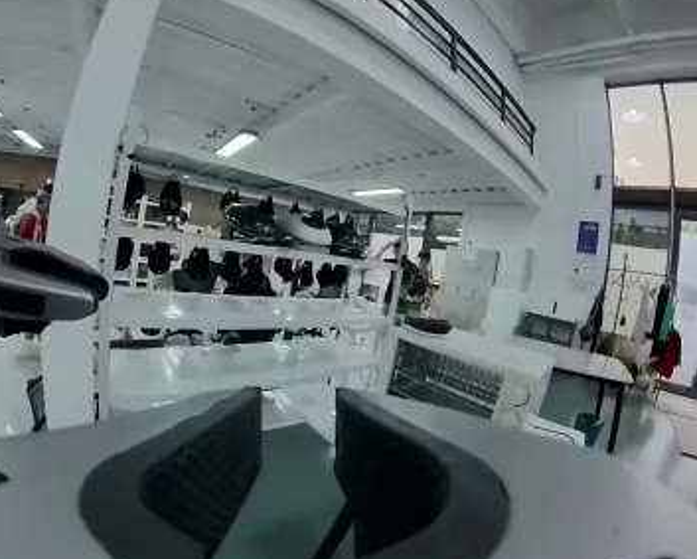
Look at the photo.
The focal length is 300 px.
the spot at pixel <218, 68> distance from lens: 6 feet
the spot at pixel <425, 109> distance from lens: 7 feet
the spot at pixel <176, 20> distance from lens: 4 feet
